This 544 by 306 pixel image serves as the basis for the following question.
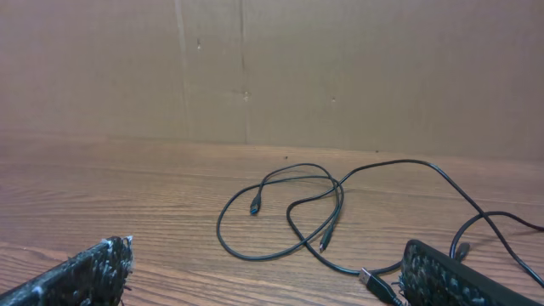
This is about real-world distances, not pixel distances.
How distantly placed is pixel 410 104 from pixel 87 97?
76.3 centimetres

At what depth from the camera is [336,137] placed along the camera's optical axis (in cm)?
61.2

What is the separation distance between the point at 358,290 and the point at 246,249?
0.139 meters

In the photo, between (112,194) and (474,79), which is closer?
(112,194)

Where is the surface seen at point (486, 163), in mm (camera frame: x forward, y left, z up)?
(542, -431, -24)

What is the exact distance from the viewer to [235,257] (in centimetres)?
33.6

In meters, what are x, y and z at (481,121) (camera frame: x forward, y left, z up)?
(0.543, -0.421, 0.059)

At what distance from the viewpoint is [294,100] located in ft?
1.963

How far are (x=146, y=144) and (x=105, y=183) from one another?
0.185 metres

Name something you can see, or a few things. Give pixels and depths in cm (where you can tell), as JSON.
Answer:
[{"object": "cardboard wall", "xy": [272, 68], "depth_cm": 58.1}, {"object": "cables", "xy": [313, 199]}, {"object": "silver-tipped plug", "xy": [374, 282], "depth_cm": 29.2}]

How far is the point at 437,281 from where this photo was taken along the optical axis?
77 mm

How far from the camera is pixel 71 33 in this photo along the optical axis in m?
0.636

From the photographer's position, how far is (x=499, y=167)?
530 millimetres

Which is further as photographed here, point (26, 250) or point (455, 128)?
point (455, 128)

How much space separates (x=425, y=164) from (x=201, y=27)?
53.4 centimetres

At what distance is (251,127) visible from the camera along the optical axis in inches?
25.27

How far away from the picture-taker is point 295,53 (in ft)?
1.839

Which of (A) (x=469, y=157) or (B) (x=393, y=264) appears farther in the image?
(A) (x=469, y=157)
